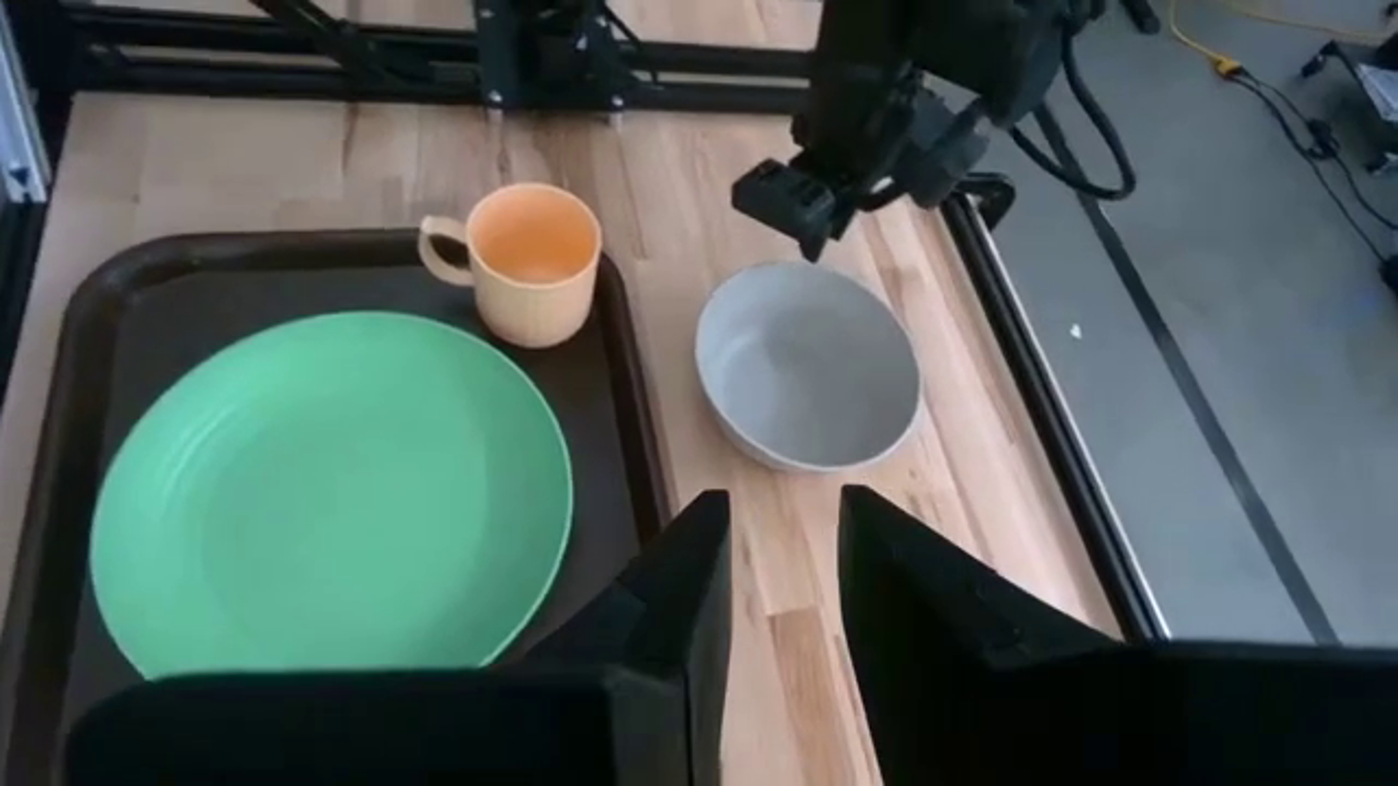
If a hand at the photo's centre retreats from the plate near <333, 525>, does it go left or right? Answer: right
Does moving the plate near <333, 525> to the image centre require decreasing its x-coordinate? Answer: no
